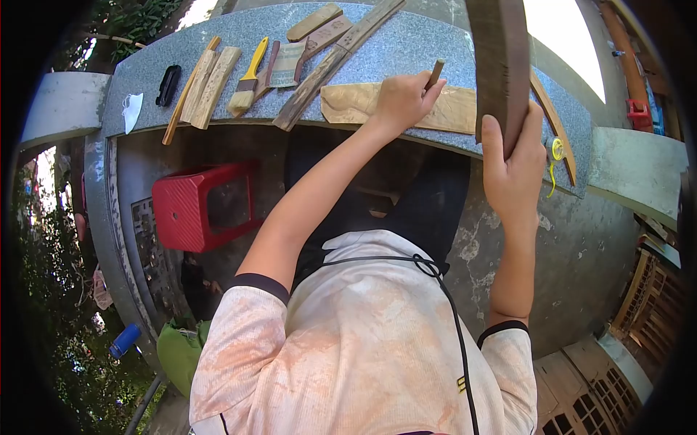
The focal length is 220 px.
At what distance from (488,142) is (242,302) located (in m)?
0.32

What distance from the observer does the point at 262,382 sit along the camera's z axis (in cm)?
16.7

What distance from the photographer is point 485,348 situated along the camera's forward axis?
11.27 inches

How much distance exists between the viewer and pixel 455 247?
1.20m

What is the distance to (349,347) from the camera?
0.774ft

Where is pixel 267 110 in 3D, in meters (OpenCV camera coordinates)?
(-0.172, -0.231, 0.386)

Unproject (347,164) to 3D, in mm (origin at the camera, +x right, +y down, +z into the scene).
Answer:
(-9, -90, 329)

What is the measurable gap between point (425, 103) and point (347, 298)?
1.120 ft

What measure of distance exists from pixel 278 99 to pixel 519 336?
62.4 cm

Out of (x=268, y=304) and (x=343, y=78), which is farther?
(x=343, y=78)

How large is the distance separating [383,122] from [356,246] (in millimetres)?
248

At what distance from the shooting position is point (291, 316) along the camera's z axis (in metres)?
0.40

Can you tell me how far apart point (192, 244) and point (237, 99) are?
576 mm

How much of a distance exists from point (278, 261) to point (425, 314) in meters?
0.23

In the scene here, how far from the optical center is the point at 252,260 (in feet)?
0.95

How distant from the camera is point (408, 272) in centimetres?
40.8

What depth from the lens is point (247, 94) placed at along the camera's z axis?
0.34 metres

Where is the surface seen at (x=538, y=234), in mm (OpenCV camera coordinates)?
(1440, 75, 1287)

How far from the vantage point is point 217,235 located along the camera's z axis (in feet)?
2.39
